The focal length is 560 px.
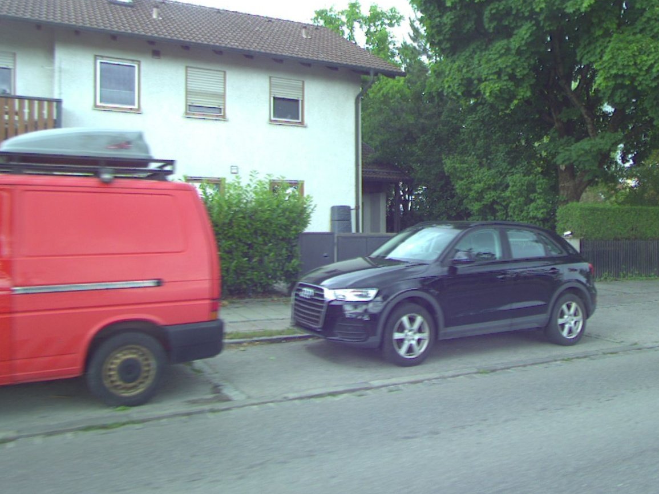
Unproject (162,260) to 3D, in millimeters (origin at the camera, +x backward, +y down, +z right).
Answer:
(-4895, 113, -1444)

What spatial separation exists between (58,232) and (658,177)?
21.1 metres

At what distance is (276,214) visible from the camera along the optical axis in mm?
10717

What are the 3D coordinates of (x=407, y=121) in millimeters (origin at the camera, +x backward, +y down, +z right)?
(-22087, -4792, 3112)

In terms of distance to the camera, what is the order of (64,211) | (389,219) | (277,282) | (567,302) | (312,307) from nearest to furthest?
(64,211) < (312,307) < (567,302) < (277,282) < (389,219)

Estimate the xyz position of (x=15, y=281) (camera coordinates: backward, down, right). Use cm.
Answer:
(-435, 25, -242)

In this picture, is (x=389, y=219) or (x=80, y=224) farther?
(x=389, y=219)

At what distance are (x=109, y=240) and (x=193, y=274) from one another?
2.46 feet

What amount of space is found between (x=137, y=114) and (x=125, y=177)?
9776 mm

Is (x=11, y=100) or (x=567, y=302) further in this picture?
(x=11, y=100)

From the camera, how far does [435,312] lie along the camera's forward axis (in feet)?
21.1

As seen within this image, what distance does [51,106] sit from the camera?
12.9m

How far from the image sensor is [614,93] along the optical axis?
13.1 m

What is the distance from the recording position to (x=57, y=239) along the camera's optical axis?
178 inches

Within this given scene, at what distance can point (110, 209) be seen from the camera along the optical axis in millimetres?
4736

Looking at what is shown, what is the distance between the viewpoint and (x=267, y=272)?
10.9 meters

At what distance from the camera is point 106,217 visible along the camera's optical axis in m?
4.70

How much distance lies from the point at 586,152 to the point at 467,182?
4.43 m

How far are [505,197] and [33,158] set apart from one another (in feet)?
48.9

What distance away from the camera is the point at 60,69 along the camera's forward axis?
13.0 metres

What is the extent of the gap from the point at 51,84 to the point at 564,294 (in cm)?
1183

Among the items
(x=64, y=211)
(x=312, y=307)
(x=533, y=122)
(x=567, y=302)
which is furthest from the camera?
(x=533, y=122)

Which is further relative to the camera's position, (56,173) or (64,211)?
(56,173)
